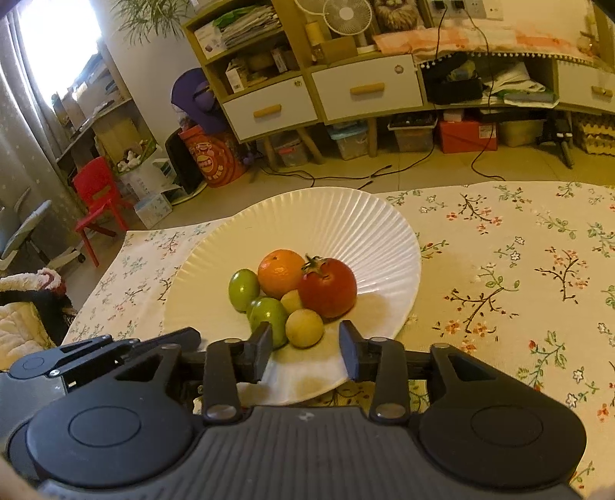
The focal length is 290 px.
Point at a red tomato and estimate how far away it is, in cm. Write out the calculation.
Pixel: (327, 287)
Endpoints: (321, 316), (335, 259)
Size in the image = sqrt((335 - 321)^2 + (316 - 259)^2) = 59 px
Physical size: about 3.8 cm
Depth = focal length * physical size / size in the image = 290 * 3.8 / 59 = 18.7 cm
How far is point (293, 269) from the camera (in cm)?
21.8
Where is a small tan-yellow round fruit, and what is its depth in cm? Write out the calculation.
Pixel: (304, 325)
Endpoints: (285, 328), (324, 328)
Size in the image = 324 - 285 = 39 px
Physical size: about 2.4 cm
Depth = focal length * physical size / size in the image = 290 * 2.4 / 39 = 17.8 cm
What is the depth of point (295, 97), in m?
0.919
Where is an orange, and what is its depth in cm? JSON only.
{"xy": [280, 273], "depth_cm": 21.6}
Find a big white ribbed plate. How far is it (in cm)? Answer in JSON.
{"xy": [351, 226], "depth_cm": 24.2}
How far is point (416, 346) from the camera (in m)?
0.173
